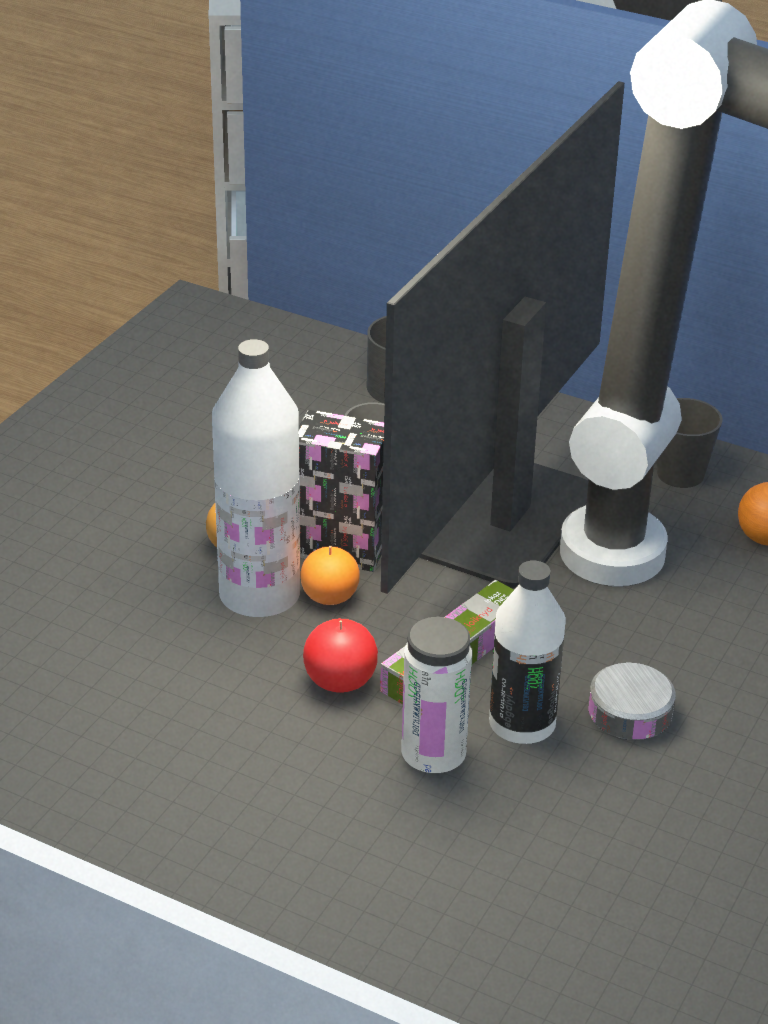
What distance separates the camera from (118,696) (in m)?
2.020

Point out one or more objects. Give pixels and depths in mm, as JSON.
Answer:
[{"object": "monitor", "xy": [497, 364], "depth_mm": 2114}, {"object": "bottle", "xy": [527, 659], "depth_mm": 1908}]

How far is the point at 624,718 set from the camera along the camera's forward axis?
196.1 cm

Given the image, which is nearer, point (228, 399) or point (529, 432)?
point (228, 399)

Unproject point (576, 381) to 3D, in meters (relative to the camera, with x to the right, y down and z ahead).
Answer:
(0.262, -0.178, 2.706)

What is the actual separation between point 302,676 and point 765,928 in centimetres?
54.1

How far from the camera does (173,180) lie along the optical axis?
4.383m

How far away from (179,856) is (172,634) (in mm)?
319

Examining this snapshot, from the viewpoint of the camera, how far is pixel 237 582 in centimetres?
210.2

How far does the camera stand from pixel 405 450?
1951 mm

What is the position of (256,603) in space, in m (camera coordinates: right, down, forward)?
(-0.135, 0.097, 2.113)

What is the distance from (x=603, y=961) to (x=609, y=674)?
1.134 feet

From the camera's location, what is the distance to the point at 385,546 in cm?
198.9

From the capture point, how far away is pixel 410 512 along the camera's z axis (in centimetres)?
201.3

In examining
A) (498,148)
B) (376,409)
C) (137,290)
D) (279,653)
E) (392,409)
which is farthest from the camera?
(137,290)

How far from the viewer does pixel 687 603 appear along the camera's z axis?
2155 mm

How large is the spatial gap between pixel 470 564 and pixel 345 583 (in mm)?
157

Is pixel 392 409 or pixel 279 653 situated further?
pixel 279 653
